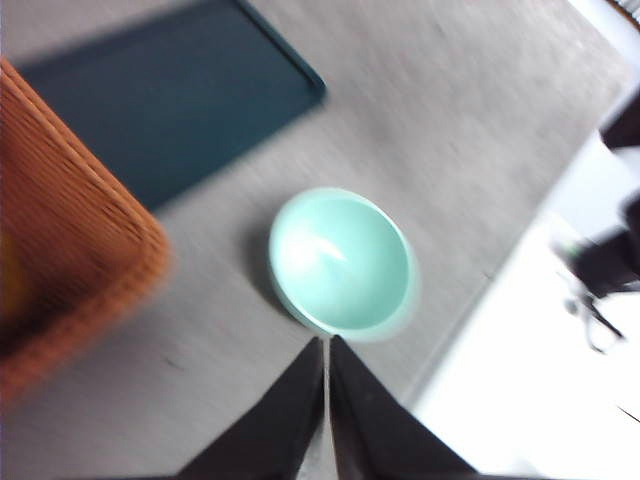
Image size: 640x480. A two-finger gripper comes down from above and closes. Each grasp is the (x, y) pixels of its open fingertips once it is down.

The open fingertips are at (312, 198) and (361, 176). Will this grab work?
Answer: No

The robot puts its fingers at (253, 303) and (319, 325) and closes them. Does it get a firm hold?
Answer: No

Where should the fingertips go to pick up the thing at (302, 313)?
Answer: [[255, 282], [284, 271]]

